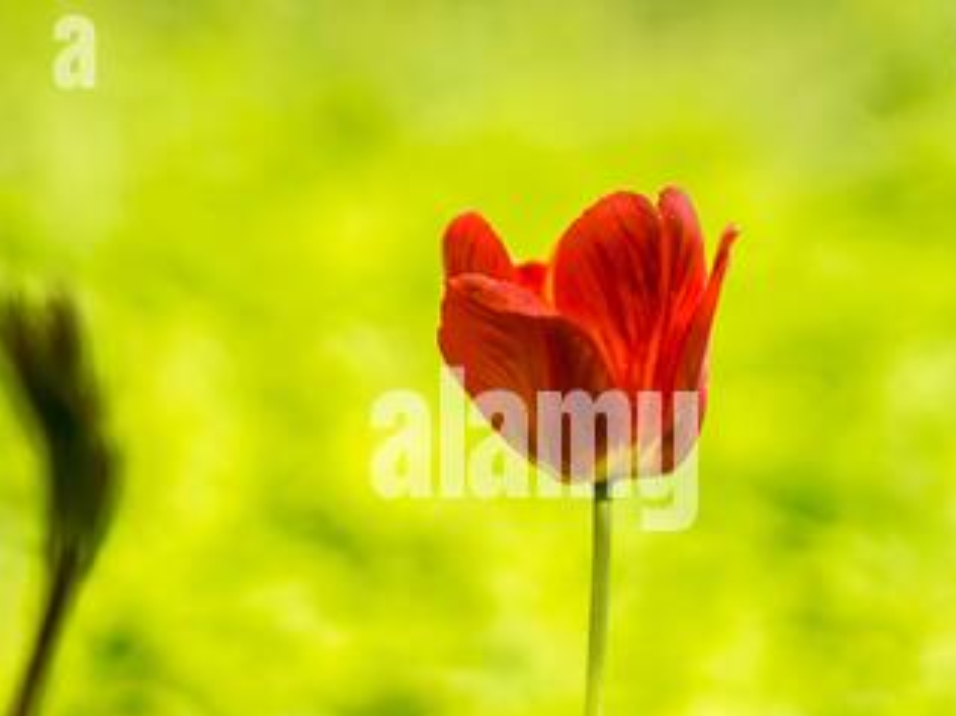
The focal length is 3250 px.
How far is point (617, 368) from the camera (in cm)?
75.8
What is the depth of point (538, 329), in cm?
75.1
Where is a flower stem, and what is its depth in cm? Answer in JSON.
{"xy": [596, 705], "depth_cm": 74.8}
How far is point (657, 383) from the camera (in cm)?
76.1
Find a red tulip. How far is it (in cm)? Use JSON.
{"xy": [590, 335], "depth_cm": 75.5}
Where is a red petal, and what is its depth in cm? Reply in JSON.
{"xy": [520, 356], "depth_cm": 75.6}
